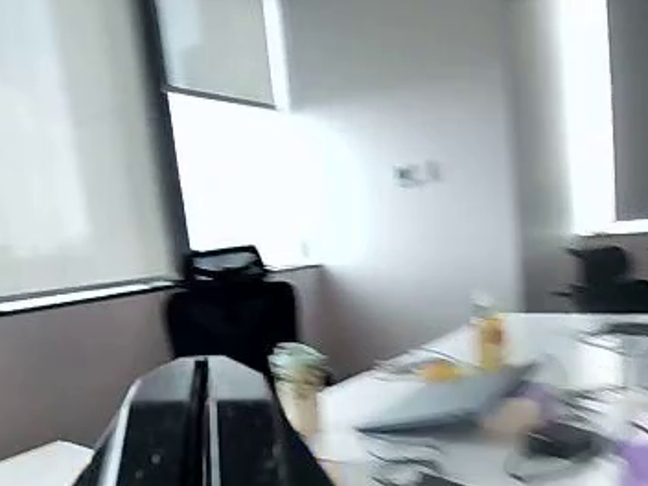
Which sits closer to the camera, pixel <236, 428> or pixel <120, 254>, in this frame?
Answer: pixel <236, 428>
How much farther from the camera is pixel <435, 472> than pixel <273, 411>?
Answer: 28.6 in
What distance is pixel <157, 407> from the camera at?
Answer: 2.8 in
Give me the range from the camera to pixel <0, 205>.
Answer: 62.2 in
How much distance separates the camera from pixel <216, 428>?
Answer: 2.7 in
